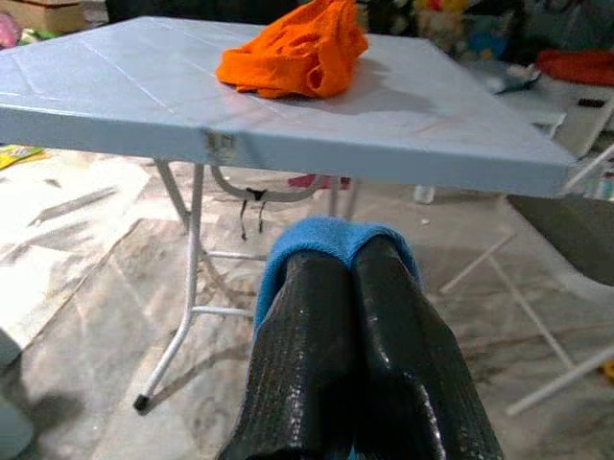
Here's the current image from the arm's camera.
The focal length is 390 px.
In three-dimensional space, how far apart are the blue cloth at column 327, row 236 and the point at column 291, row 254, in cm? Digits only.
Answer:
0.9
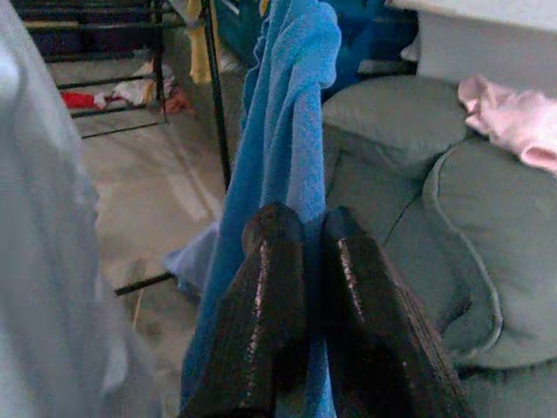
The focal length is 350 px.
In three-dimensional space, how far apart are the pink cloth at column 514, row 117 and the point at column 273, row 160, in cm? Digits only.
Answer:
43.9
